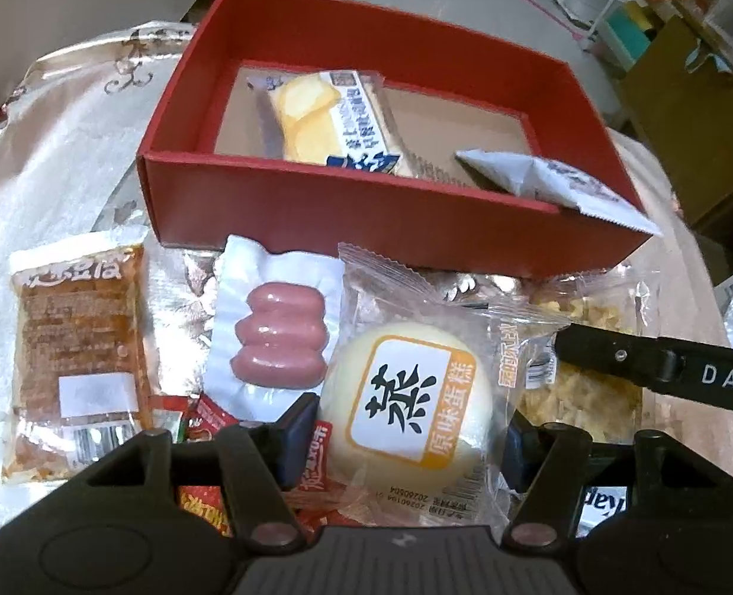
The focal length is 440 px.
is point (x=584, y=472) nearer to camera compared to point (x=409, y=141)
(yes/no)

yes

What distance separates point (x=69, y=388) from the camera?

15.3 centimetres

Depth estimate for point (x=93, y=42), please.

25.4 centimetres

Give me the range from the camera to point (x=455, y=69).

32.0 centimetres

